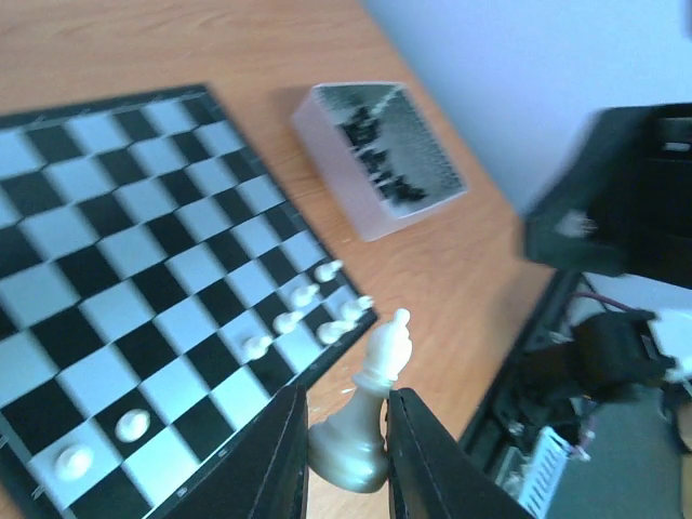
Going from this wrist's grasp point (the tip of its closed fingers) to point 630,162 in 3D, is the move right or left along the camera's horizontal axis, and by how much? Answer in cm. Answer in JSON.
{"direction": "right", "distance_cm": 10.7}

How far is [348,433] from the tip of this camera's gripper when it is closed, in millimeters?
9

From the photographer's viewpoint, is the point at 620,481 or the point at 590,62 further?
the point at 590,62

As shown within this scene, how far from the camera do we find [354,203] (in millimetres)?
449

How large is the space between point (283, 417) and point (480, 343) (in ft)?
1.519

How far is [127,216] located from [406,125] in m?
0.383

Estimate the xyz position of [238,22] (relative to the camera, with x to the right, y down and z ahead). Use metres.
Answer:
(-0.124, -0.284, 0.500)

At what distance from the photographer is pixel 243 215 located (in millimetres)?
365

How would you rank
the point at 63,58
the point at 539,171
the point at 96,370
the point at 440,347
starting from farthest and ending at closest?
the point at 539,171 → the point at 440,347 → the point at 63,58 → the point at 96,370

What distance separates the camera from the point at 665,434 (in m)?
0.661

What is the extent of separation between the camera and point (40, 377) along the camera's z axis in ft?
0.777

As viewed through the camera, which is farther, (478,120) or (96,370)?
(478,120)

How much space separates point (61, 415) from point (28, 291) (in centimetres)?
7.7

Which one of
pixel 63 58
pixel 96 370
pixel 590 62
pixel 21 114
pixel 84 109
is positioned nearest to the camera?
pixel 96 370

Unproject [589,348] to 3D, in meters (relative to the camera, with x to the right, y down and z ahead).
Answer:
(0.251, 0.089, 0.426)

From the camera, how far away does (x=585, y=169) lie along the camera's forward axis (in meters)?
0.138

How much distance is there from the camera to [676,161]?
16.4cm

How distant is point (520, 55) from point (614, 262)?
0.612 meters

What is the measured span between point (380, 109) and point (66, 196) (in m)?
0.407

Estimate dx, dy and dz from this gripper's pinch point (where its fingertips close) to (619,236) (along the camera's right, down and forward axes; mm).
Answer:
(107, -44, 69)

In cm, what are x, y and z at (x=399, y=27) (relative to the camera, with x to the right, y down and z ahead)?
(10.2, -41.6, 74.8)

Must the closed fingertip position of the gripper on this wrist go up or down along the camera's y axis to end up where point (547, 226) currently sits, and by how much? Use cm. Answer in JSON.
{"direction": "up", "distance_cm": 4.6}

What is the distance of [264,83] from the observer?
0.478 metres

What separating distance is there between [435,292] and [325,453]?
0.422m

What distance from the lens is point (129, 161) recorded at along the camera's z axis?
0.325 metres

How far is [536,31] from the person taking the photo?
631 millimetres

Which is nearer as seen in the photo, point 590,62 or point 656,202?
point 656,202
